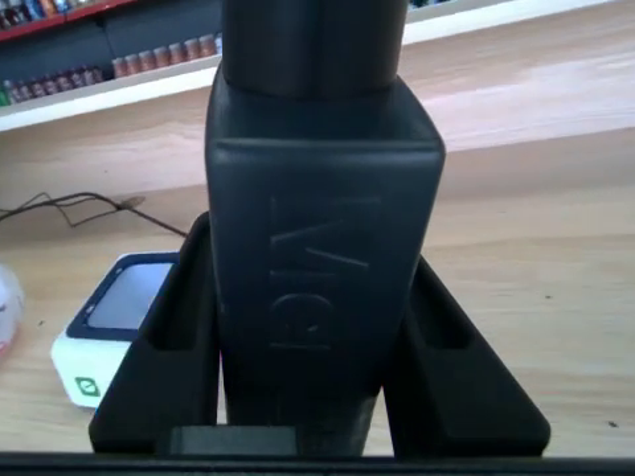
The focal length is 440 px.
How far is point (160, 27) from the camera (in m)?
2.048
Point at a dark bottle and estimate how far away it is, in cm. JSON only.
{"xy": [324, 144], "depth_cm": 6.0}
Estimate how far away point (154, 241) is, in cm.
54.5
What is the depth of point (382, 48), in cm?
6.6
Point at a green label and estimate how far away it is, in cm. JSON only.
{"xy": [86, 384], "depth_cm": 30.3}
